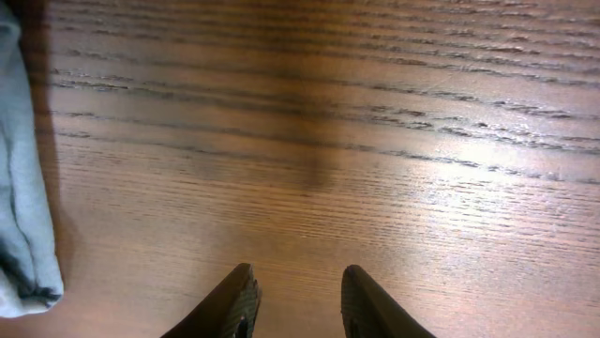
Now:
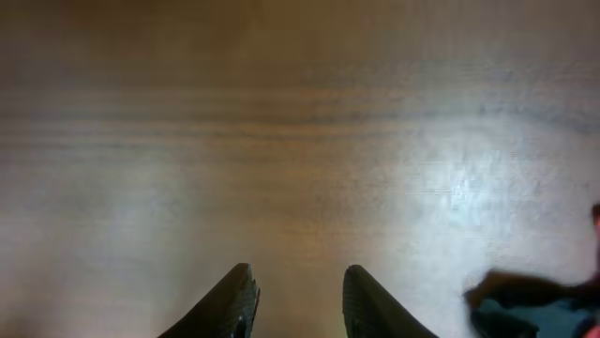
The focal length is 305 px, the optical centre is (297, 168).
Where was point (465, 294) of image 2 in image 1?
out of view
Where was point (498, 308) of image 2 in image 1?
out of view
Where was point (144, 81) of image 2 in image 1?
[288, 35]
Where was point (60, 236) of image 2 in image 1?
[73, 253]
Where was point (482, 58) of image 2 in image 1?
out of view
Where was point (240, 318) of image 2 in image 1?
on the gripper
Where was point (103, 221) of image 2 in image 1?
[143, 245]
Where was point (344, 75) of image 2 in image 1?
out of view
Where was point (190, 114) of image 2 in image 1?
[361, 111]
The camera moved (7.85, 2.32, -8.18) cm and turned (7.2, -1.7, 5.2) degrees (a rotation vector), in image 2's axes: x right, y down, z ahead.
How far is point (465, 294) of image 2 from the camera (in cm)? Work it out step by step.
In image 1: out of view, so can't triangulate
Depth ≈ 22.6 cm
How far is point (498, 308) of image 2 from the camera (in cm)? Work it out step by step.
In image 1: out of view, so can't triangulate
Depth ≈ 21.5 cm
